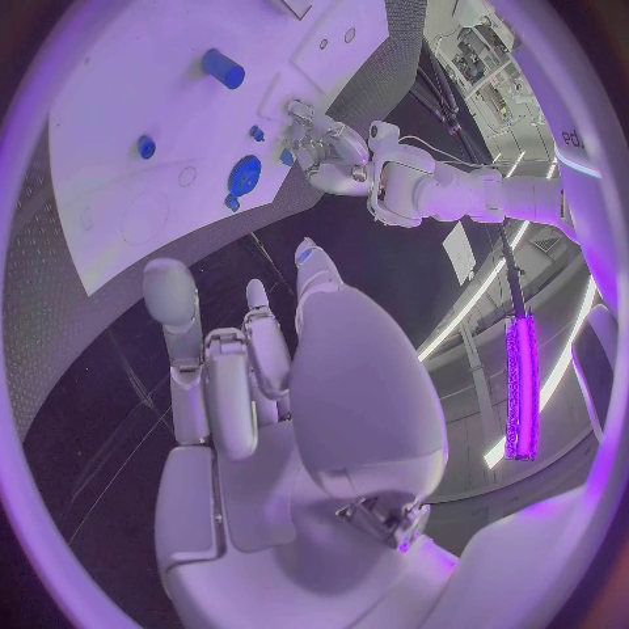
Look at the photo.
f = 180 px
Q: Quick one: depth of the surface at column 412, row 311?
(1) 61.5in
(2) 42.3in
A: 2
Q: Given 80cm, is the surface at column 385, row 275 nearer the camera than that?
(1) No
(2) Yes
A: 1
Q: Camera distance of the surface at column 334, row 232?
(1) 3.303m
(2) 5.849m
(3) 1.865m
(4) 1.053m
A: 4
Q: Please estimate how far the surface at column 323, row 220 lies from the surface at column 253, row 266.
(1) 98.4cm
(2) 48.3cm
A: 2
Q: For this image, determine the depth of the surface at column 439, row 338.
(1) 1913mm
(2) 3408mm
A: 1
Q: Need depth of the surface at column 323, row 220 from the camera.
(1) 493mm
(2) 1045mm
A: 2
